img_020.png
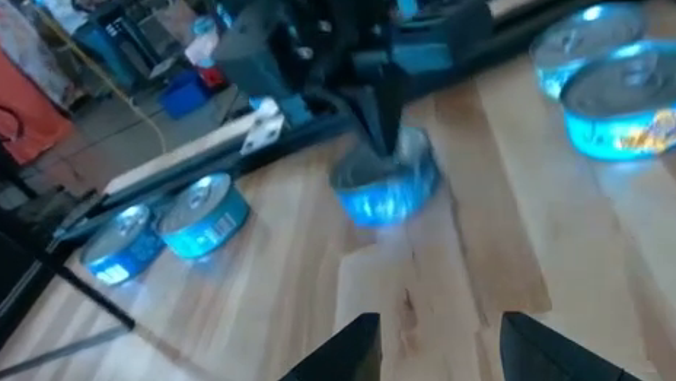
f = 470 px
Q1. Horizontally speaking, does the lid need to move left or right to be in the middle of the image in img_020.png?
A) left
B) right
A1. A

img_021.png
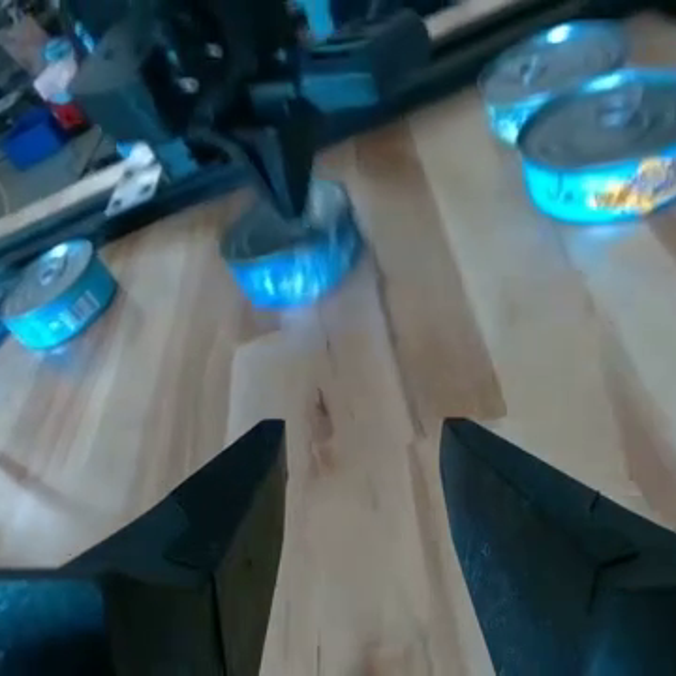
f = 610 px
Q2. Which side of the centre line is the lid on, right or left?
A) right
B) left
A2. A

